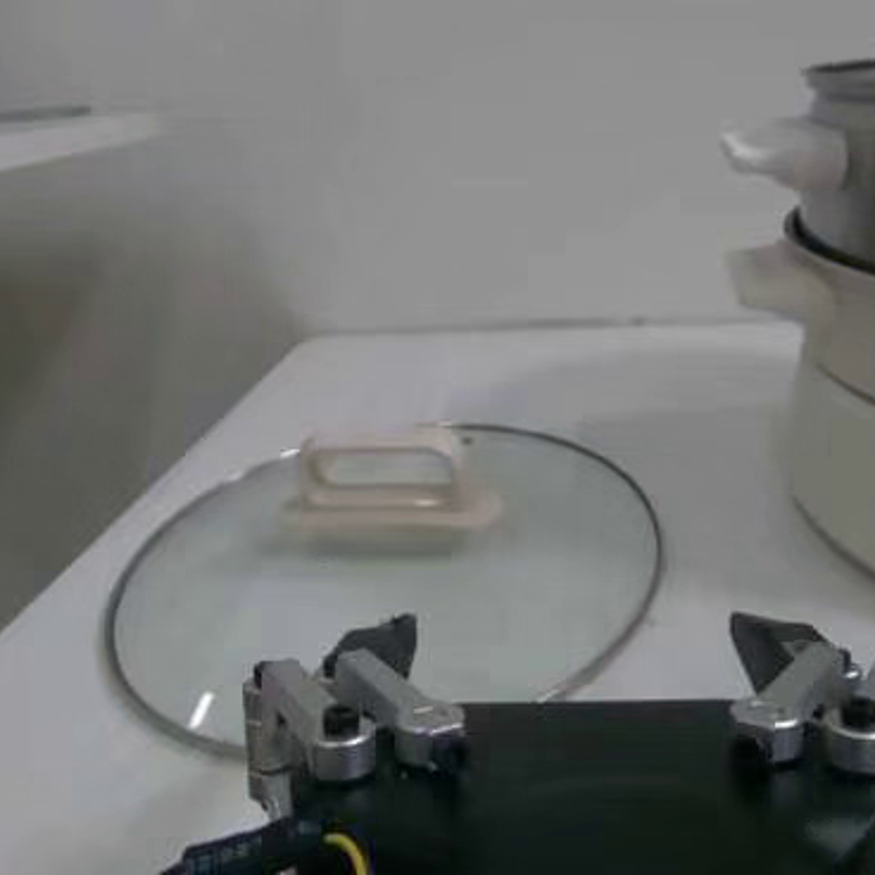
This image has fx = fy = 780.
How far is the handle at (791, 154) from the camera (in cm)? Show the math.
Real size ~ 5.0 cm
Edges: (726, 154), (847, 154)
Apparent size = 847 - 726 = 121 px
Distance = focal length * real size / apparent size = 780 * 5.0 / 121 = 32.2 cm
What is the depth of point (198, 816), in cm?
28.2
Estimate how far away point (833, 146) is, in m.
0.322
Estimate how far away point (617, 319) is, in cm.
72.8
